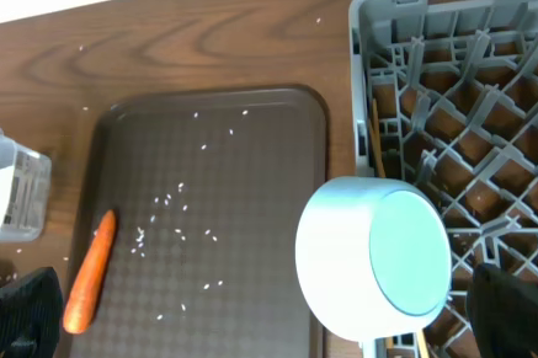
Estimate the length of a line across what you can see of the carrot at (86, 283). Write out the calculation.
Physical size ≈ 13.6 cm
Edge pixels: (73, 334), (107, 211)
Apparent size = √((107 - 73)² + (334 - 211)²) = 128 px
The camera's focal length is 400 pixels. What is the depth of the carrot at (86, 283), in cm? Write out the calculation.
Depth = focal length × physical size / apparent size = 400 × 13.6 / 128 = 42.5 cm
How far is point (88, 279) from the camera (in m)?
0.446
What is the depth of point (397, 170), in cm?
40.4
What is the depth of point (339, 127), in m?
0.444
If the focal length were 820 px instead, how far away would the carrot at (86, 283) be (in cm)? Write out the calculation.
Depth = focal length × physical size / apparent size = 820 × 13.6 / 128 = 87.1 cm
